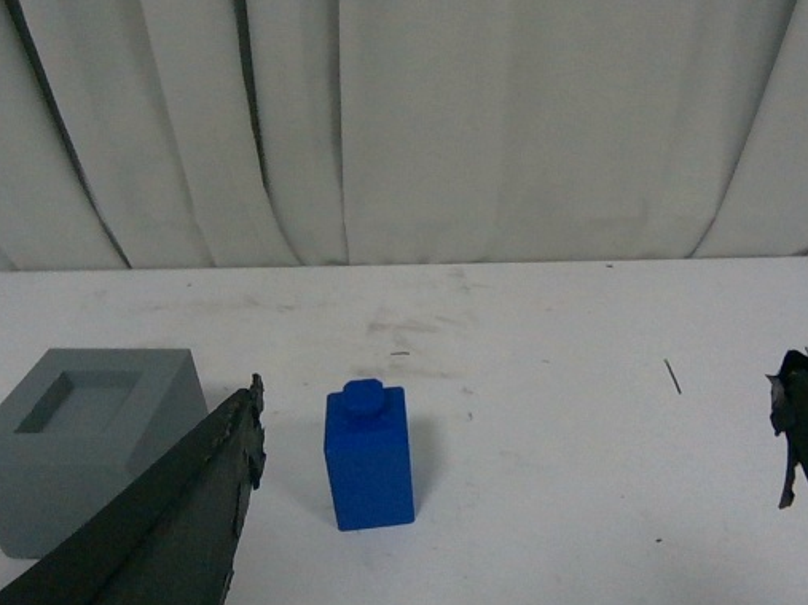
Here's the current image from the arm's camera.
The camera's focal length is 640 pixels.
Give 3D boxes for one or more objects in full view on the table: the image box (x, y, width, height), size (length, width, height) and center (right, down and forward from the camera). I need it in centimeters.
- blue box: [324, 379, 90, 153]; [4.5, 3.3, 8.7]; [-1.9, 9.0, 37.3] cm

